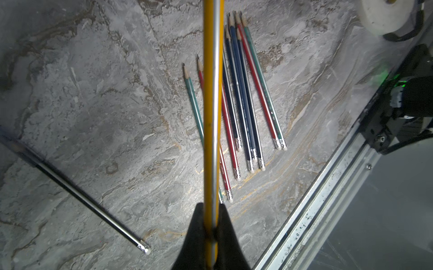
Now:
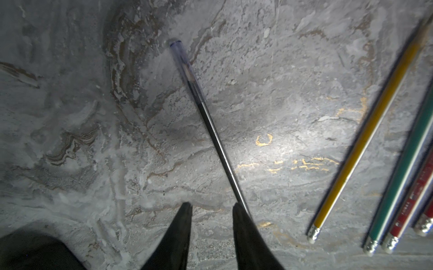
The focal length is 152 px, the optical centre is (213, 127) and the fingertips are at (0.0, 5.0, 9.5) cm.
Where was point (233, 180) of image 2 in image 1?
[101, 214]
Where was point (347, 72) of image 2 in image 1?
[143, 106]
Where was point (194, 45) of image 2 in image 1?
[17, 123]
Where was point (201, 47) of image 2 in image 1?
[25, 123]
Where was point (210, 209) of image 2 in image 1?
[95, 249]
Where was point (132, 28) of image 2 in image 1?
out of view
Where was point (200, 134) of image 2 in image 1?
[54, 188]
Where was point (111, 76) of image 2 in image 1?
out of view
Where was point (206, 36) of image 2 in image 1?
[26, 114]
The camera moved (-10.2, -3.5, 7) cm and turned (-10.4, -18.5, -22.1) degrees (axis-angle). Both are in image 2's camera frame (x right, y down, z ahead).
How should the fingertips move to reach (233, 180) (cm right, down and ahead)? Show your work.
In image 1: (101, 214)
Lens distortion: small
Without the rotation = (101, 214) rotated by (10.4, 18.5, 22.1) degrees = (153, 141)
Disparity in x = 153 - 233 = -80 px
Pixels from centre = 153 - 213 = -60 px
Depth = (focal length × move right - pixels from centre × move ahead) / disparity = (152 × (-10.2) - (-60) × 7) / (-80) = (-1550.4 - (-420)) / (-80) = -1130.4 / (-80) = 14.1 cm
Right of the camera ≈ 1.9 cm
Down from the camera ≈ 4.6 cm
Offset = (right, down, depth) - fingertips = (1.9, 4.6, 14.1) - (0.0, 5.0, 9.5) = (1.9, -0.4, 4.6) cm
Between the fingers? no
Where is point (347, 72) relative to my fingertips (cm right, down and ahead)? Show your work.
In image 1: (143, 106)
Lens distortion: small
Without the rotation = (143, 106) rotated by (10.4, 18.5, 22.1) degrees = (211, 65)
Disparity in x = 211 - 347 = -136 px
Pixels from centre = 211 - 213 = -2 px
Depth = (focal length × move right - pixels from centre × move ahead) / disparity = (152 × (-10.2) - (-2) × 7) / (-136) = (-1550.4 - (-14)) / (-136) = -1536.4 / (-136) = 11.3 cm
Right of the camera ≈ 10.1 cm
Down from the camera ≈ -3.9 cm
Offset = (right, down, depth) - fingertips = (10.1, -3.9, 11.3) - (0.0, 5.0, 9.5) = (10.1, -8.9, 1.8) cm
Between the fingers? no
